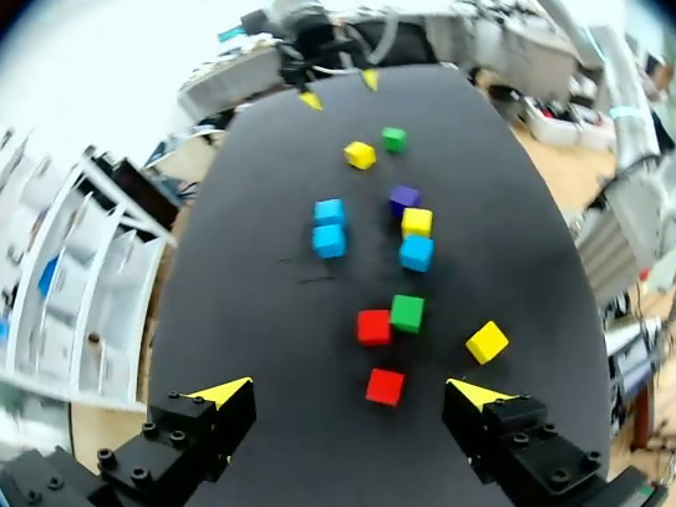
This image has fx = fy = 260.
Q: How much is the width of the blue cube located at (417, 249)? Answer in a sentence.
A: The real width of the blue cube located at (417, 249) is roughly 3.6 centimeters.
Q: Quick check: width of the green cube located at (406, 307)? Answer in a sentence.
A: A gripper closing on the green cube located at (406, 307) needs an opening of about 3.2 centimeters.
